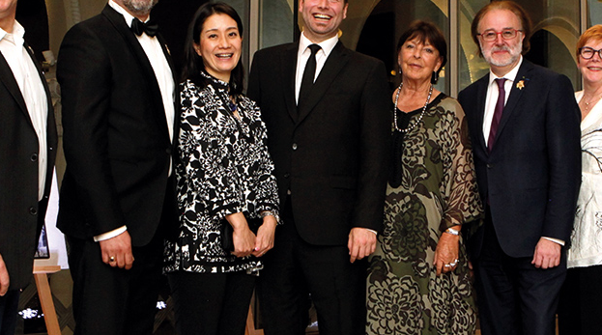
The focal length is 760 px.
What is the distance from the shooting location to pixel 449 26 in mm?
6404

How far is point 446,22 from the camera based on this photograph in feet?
21.0

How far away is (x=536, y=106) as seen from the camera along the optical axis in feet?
9.64

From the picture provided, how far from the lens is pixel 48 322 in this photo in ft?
11.5

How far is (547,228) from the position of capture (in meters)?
2.88

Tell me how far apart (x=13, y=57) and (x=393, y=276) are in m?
1.56

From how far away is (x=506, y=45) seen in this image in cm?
301

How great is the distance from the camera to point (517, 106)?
2961mm

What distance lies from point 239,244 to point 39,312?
2.32 m

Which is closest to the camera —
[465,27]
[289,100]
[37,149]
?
[37,149]

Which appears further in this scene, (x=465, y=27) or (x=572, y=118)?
(x=465, y=27)

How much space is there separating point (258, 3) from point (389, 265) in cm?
267

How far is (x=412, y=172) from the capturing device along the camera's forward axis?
2.93 meters

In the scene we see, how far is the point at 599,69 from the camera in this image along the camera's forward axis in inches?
124

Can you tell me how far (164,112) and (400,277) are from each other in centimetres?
110

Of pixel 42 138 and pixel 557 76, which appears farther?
pixel 557 76

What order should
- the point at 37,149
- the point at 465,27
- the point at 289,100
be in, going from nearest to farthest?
the point at 37,149, the point at 289,100, the point at 465,27

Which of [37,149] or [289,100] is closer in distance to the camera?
[37,149]

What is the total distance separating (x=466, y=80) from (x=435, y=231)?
3792mm

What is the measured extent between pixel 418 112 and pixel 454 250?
56 centimetres

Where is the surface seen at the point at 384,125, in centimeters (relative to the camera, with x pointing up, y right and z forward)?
(16, 31, 283)

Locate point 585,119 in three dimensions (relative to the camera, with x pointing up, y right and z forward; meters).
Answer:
(0.20, 1.19, 3.13)

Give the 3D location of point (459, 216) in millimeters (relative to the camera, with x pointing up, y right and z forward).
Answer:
(-190, 611, 2893)
